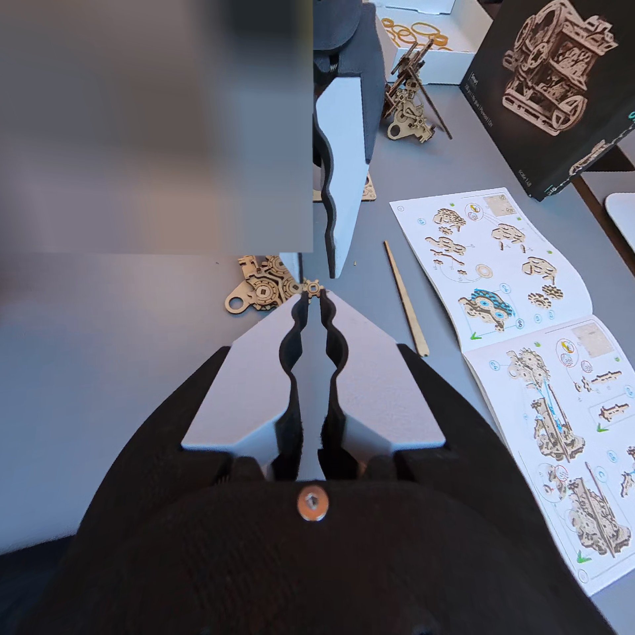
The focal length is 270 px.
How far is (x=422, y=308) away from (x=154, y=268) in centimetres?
20.9

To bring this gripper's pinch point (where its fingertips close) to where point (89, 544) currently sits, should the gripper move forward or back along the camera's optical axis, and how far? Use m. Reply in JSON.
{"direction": "back", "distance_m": 0.105}

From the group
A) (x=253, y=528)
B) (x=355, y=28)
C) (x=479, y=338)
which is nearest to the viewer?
(x=253, y=528)

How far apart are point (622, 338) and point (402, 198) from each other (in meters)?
0.229

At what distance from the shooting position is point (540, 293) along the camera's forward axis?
0.756 ft

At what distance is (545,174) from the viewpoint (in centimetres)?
26.6

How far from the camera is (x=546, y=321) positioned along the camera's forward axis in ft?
0.740

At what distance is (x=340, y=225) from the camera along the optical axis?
15.0 cm

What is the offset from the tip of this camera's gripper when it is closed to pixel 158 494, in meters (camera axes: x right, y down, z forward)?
(-0.031, 0.050, -0.098)

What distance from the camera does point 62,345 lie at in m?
0.169

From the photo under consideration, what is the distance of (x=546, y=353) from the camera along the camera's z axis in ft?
0.702

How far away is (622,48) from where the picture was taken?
0.200 m

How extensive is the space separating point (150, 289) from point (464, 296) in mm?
242

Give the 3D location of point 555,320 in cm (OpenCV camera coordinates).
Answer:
(20.4, 0.2, 22.8)

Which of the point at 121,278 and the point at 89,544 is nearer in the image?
the point at 89,544

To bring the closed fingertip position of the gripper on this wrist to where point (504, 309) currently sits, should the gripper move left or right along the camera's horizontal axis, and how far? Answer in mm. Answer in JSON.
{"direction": "right", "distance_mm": 156}

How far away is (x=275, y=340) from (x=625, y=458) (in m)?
0.272

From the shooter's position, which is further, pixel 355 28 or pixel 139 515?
pixel 355 28

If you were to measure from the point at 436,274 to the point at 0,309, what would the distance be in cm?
31.1

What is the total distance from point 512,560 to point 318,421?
0.137m

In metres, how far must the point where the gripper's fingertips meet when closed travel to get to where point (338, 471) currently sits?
0.110

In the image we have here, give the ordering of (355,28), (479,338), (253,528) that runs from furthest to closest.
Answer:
(479,338), (355,28), (253,528)

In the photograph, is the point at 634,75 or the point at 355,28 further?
the point at 634,75

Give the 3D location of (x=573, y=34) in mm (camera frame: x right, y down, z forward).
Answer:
(218, -240, 227)

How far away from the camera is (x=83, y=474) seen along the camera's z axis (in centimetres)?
14.6

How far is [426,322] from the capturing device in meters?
0.213

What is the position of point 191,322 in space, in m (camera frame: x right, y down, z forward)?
(-0.088, 0.004, 0.186)
